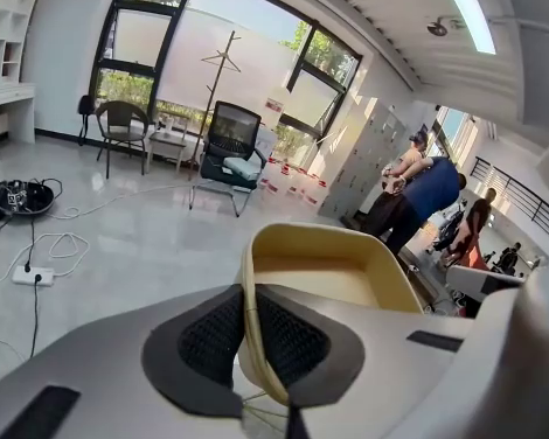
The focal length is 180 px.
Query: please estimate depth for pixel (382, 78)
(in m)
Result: about 2.10 m
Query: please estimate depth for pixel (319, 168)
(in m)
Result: about 2.70 m
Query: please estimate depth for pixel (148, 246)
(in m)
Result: about 0.95 m
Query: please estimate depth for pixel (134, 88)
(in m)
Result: about 1.40 m
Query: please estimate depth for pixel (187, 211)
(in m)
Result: about 1.39 m
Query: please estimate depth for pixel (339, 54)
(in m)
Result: about 1.96 m
